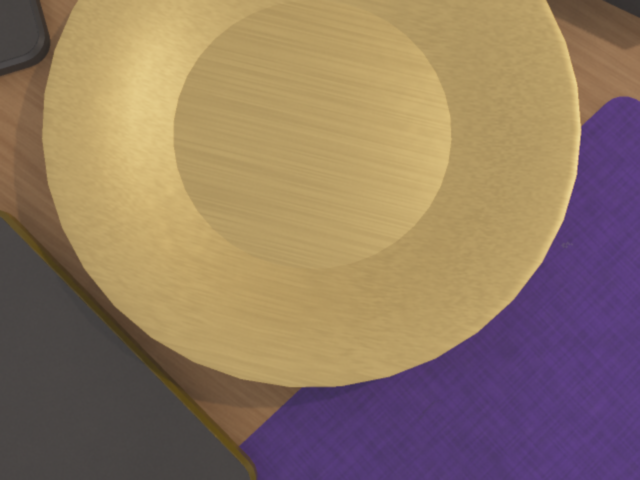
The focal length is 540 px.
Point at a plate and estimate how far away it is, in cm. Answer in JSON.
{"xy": [311, 173], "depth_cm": 22.3}
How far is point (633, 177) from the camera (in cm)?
22.7
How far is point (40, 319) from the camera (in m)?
0.211
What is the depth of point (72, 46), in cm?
20.9
